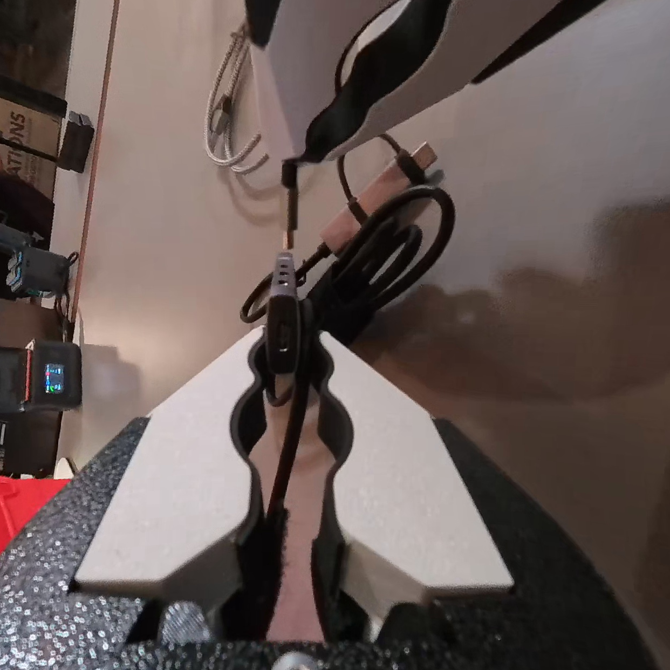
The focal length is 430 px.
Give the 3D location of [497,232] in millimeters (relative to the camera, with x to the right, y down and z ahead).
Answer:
(56, -35, 166)

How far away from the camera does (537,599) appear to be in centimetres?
6.2

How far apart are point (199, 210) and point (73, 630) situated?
0.304m

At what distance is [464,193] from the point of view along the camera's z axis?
17.7 cm

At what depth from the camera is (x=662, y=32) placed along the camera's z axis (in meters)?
0.142

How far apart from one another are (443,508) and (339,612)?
0.143 metres

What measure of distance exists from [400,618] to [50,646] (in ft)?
0.151

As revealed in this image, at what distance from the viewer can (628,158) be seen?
14.3 centimetres

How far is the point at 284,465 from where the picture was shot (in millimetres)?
148

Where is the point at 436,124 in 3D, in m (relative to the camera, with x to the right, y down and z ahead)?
(0.039, -0.082, 0.189)

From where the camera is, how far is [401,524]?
0.071 meters

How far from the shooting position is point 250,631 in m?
0.208

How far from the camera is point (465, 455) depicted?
0.286 ft

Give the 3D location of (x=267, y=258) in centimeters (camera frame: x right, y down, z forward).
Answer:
(-4.0, -4.3, 25.5)

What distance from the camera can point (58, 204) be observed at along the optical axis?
1.974ft
